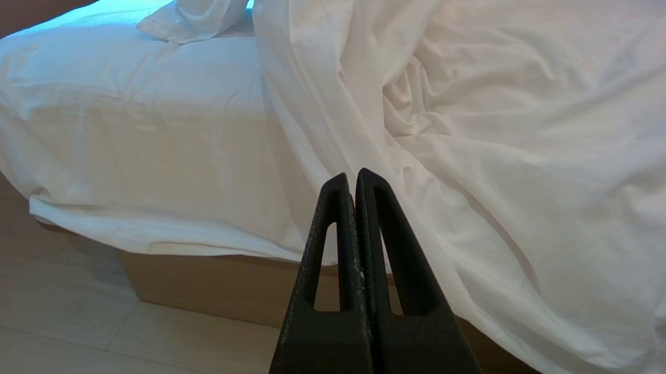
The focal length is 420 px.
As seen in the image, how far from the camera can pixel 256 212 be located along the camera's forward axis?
0.59 m

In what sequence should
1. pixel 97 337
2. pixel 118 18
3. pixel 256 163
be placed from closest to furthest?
pixel 256 163 < pixel 118 18 < pixel 97 337

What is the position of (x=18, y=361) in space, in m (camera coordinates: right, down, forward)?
(-0.665, 0.369, 0.831)

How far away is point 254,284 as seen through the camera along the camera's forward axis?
31.06 inches

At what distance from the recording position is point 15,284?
0.99 m

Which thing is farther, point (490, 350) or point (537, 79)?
point (490, 350)

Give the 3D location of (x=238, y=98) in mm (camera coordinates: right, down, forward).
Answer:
(-119, -112, 529)

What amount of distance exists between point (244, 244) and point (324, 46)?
358 mm

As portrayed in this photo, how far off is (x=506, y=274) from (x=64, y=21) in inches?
32.21

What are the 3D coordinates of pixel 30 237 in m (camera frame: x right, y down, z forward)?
(-0.833, 0.140, 1.103)

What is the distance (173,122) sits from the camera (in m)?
0.56

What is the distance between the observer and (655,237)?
0.36m

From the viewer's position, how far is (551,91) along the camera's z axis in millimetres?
443

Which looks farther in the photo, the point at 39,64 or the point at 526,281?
the point at 39,64

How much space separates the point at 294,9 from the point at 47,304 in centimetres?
96.4

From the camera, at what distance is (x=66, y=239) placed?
1.09 m

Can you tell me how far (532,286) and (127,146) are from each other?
549 mm

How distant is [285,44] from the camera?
35.8 centimetres

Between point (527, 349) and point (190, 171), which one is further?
point (190, 171)

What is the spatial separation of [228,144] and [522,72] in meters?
0.36

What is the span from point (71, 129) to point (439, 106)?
52.9 cm

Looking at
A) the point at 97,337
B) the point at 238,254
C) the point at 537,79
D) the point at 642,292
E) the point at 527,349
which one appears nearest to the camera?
the point at 642,292

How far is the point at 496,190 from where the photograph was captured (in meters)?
0.39
